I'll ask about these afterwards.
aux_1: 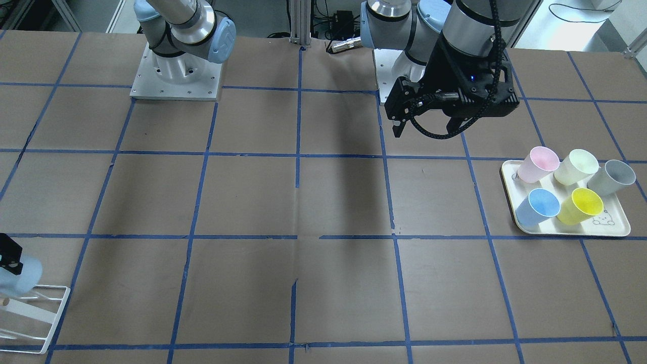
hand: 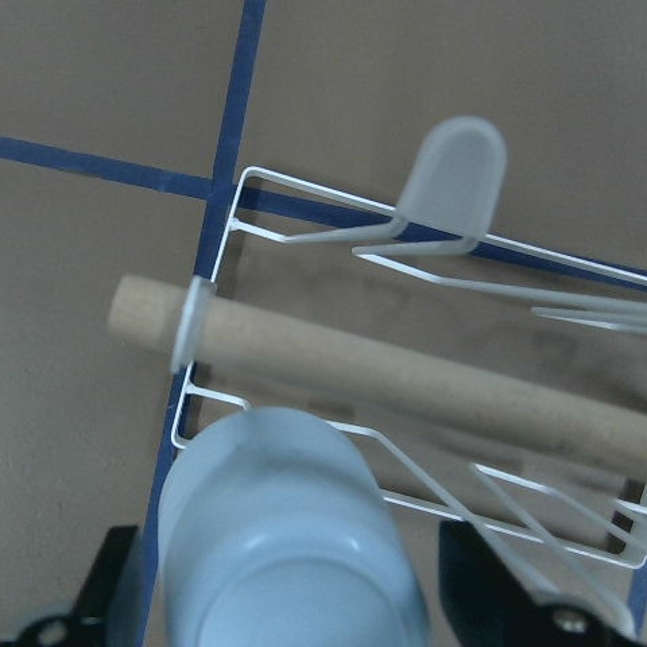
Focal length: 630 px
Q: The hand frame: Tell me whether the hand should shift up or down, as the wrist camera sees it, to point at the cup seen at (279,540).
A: Up.
